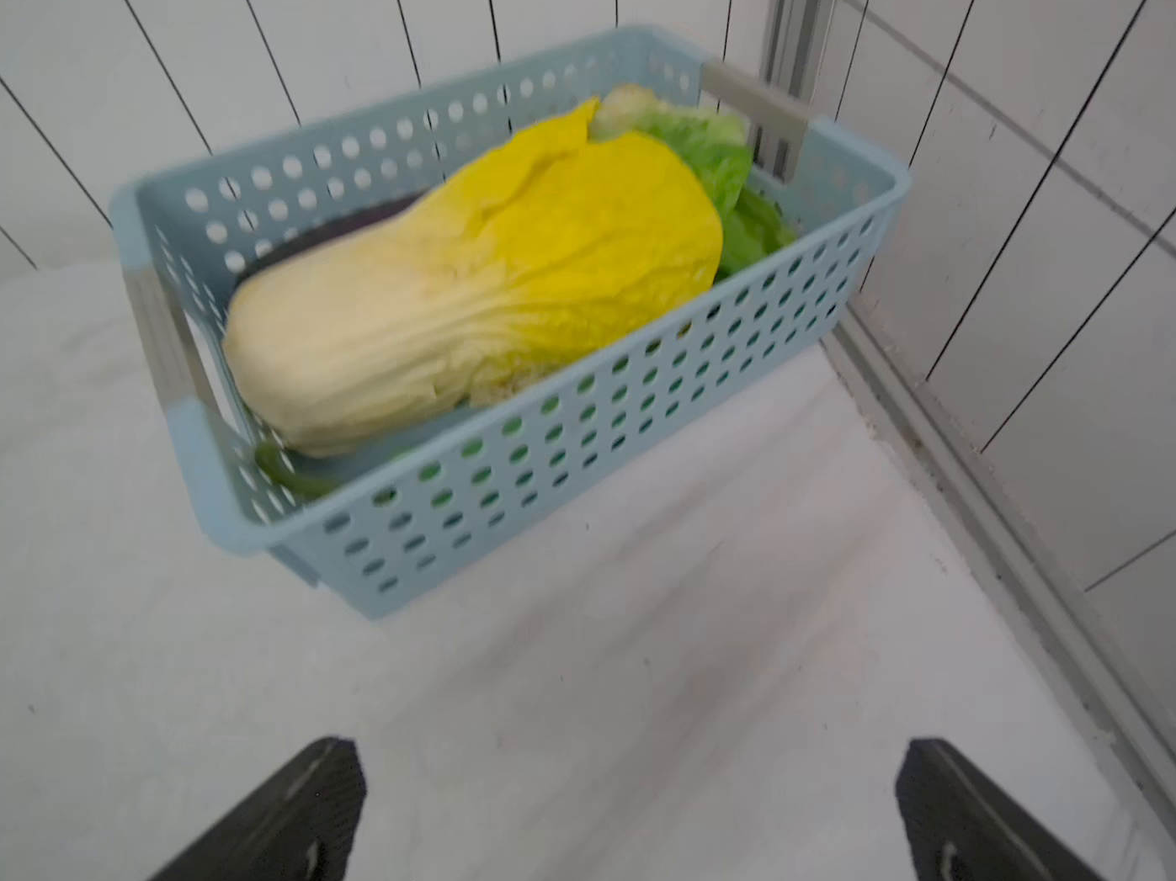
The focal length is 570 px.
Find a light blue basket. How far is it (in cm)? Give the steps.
Pixel: (486, 469)
Edge pixels: (169, 426), (906, 190)
Size in pixels = sqrt((906 - 169)**2 + (426 - 190)**2) = 774 px
Actual size ~ 28.3 cm
Distance from the camera = focal length * actual size / size in pixels = 570 * 28.3 / 774 = 20.8 cm
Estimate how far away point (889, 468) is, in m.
0.26
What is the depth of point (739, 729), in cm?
20.1
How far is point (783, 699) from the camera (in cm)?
20.7
